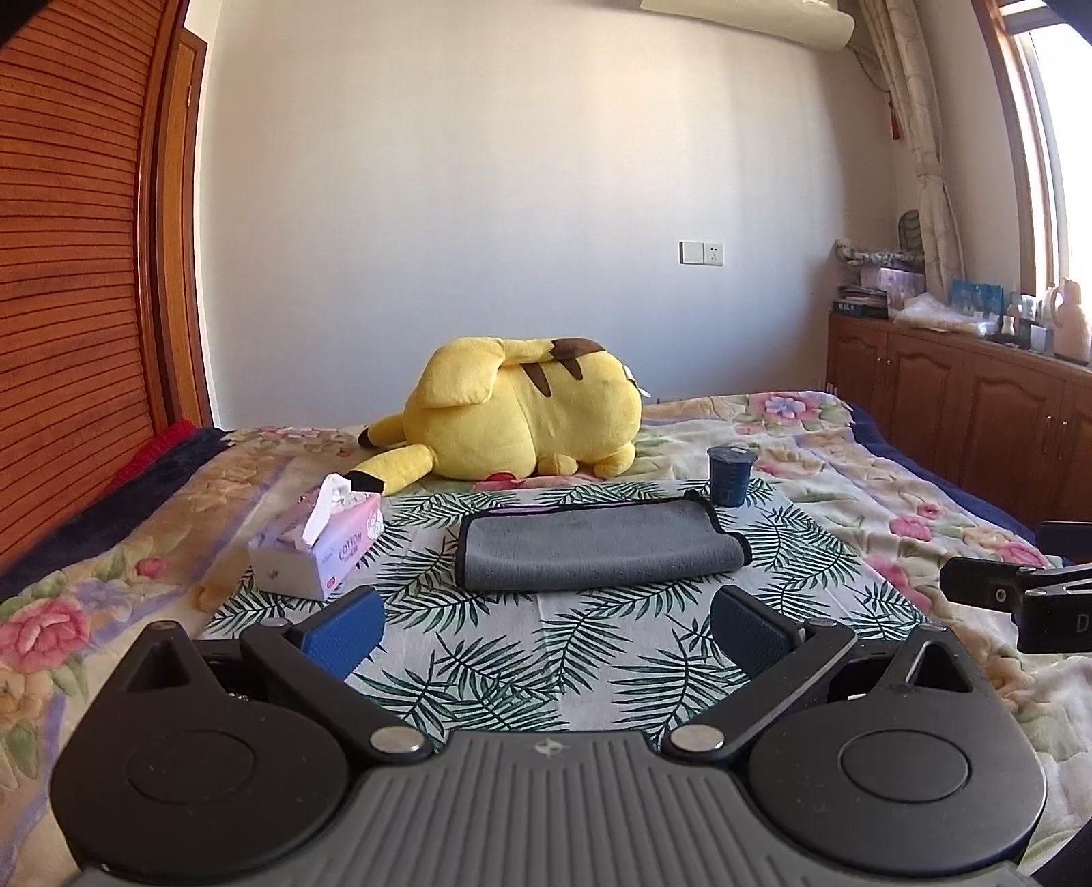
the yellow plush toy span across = 221 mm
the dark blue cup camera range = 625 mm
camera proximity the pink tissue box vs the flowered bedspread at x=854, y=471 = the pink tissue box
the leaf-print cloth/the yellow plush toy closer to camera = the leaf-print cloth
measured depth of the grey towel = 519 mm
